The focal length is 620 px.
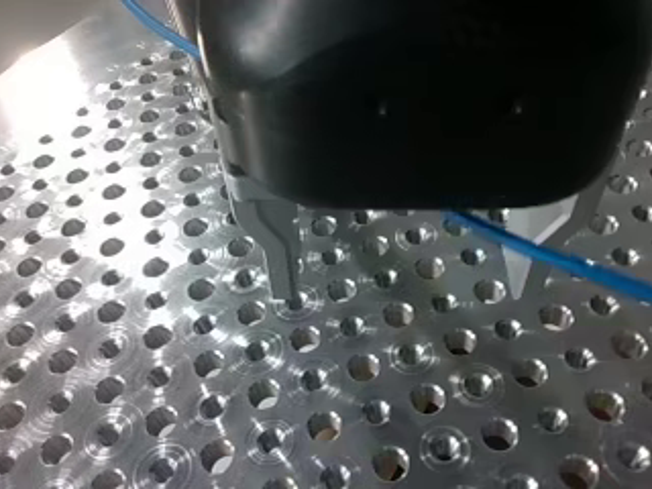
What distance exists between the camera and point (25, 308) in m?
0.204

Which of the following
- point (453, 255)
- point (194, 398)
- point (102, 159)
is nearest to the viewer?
point (194, 398)

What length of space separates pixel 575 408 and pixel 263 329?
3.51 inches

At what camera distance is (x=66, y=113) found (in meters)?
0.274

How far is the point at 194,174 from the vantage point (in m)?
0.239

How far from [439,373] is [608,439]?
4.4cm

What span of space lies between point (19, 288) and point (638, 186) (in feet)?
0.678

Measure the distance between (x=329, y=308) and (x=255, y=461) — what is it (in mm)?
50

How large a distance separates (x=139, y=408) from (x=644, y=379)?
0.136 metres

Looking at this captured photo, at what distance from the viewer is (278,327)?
18.4 centimetres

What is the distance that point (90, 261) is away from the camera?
0.214 meters

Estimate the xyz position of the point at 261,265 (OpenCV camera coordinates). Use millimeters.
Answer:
(-21, 7, 201)

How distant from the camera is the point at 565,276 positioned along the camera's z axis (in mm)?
181

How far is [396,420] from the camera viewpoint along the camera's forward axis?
0.159 m

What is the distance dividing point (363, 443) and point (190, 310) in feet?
0.231

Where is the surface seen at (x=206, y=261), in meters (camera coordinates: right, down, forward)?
(-0.039, 0.006, 0.207)

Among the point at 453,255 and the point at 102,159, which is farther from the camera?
the point at 102,159

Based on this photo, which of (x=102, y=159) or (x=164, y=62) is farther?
(x=164, y=62)

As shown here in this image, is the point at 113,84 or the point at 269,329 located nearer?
the point at 269,329

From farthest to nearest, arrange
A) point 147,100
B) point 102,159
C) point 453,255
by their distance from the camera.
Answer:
point 147,100
point 102,159
point 453,255

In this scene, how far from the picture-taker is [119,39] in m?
0.309

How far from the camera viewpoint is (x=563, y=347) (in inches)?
6.52

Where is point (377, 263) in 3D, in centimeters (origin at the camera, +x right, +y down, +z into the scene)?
(1.6, 0.6, 19.4)
